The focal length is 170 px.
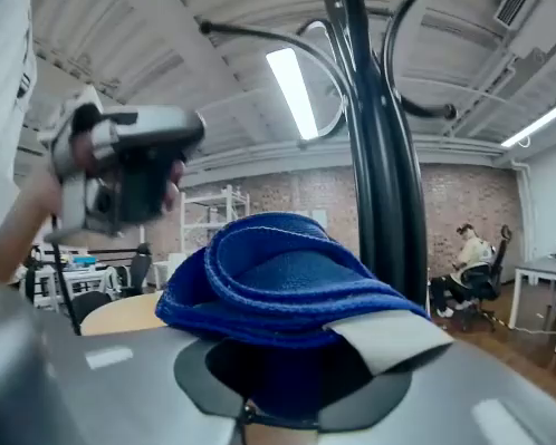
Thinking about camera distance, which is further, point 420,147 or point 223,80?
point 420,147

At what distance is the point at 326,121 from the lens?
2164mm

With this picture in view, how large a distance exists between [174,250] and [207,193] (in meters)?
1.38

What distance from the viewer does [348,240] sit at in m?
2.26

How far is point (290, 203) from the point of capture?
258.5 cm

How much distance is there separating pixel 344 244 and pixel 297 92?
1.96m

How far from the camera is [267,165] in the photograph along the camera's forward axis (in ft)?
8.97

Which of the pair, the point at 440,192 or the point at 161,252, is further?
the point at 161,252

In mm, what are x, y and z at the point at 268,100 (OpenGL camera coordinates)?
(-145, 1463, -1786)

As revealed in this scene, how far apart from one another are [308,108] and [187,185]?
2.92 m

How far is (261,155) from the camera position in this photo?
2.51 metres

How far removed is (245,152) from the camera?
2.38 meters

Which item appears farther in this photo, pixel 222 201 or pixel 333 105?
pixel 222 201

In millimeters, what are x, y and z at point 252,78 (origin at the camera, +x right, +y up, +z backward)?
(-304, 1520, -1475)

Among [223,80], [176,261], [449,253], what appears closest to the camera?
[176,261]

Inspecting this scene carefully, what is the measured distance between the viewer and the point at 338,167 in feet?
7.88

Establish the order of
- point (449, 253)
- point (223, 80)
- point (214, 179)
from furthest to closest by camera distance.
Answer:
point (214, 179)
point (449, 253)
point (223, 80)

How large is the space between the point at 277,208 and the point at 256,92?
164.9 cm

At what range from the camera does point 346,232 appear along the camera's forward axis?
2286 millimetres

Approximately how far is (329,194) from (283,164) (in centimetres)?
90.3

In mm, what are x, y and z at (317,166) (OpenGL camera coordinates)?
(598, 865, -2470)

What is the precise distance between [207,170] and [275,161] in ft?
4.58

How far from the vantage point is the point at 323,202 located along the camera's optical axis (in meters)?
2.43
